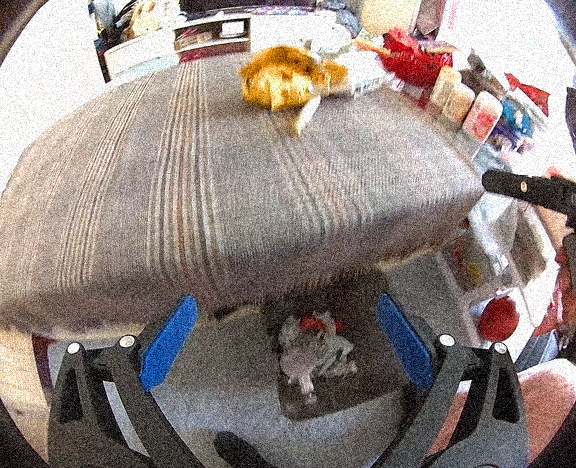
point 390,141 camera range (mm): 236
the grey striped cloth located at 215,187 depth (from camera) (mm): 178
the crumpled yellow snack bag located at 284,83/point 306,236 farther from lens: crumpled yellow snack bag located at 284,83
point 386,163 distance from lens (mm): 212
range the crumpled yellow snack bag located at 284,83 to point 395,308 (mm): 247
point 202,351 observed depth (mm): 425
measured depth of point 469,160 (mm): 244
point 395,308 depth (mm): 86
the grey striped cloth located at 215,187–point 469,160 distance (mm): 355
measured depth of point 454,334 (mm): 471
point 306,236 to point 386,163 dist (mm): 126
